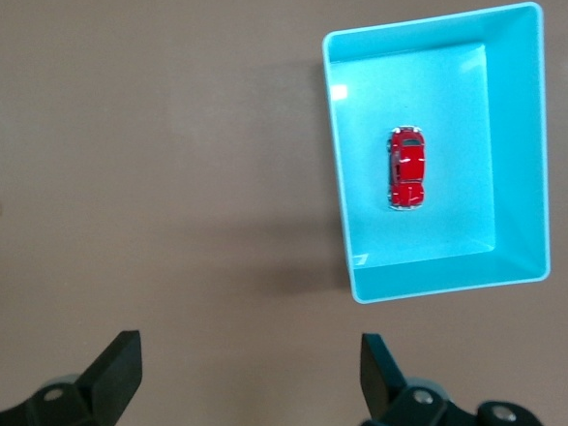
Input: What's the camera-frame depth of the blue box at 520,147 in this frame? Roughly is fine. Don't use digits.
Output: Forty-six centimetres.
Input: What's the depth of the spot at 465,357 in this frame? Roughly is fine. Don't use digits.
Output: Fifty-eight centimetres.
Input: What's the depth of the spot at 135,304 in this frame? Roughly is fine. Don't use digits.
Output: Fifty-seven centimetres.
